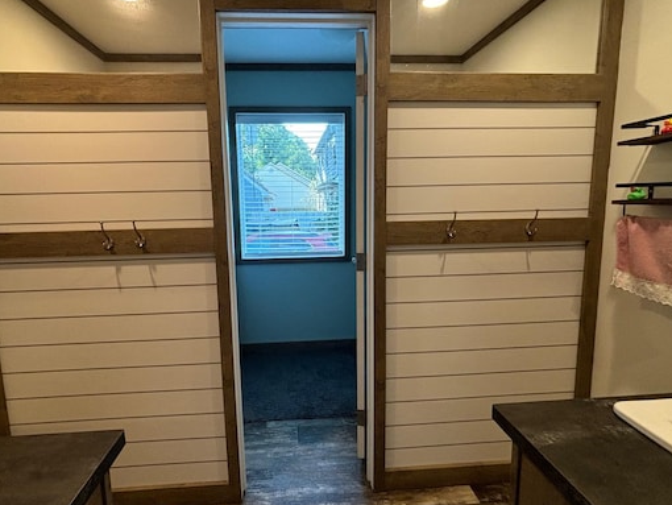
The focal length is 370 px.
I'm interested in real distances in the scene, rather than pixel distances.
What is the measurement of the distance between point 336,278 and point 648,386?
2285 mm

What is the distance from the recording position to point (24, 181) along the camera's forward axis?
4.94 ft

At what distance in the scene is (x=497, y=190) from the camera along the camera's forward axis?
5.96 feet

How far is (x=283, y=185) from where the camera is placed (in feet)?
10.8

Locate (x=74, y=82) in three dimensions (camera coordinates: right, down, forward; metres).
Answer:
(-1.09, -0.70, 1.46)

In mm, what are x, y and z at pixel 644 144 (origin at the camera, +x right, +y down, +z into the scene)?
(1211, -429, 1554)

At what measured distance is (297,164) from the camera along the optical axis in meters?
3.27

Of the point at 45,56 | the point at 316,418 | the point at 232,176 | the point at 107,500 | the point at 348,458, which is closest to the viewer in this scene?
the point at 107,500

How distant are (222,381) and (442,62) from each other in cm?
183

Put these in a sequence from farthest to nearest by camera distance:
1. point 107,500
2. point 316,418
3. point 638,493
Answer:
point 316,418 > point 107,500 > point 638,493

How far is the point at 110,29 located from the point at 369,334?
1.84m

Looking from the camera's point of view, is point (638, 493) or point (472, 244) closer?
point (638, 493)

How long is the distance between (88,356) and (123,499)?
733mm

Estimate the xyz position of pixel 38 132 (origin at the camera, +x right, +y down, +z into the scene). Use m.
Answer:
(-1.26, -0.51, 1.48)

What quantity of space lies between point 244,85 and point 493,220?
2.36 metres

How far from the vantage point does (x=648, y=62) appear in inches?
63.8

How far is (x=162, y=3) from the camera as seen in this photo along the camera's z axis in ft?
5.13

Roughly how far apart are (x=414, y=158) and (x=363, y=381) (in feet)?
3.77

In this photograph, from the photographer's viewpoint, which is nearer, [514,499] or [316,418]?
[514,499]

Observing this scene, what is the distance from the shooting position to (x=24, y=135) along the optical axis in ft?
4.83

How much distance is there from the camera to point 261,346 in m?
3.55

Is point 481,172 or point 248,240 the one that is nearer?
point 481,172

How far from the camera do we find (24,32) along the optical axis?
1492mm
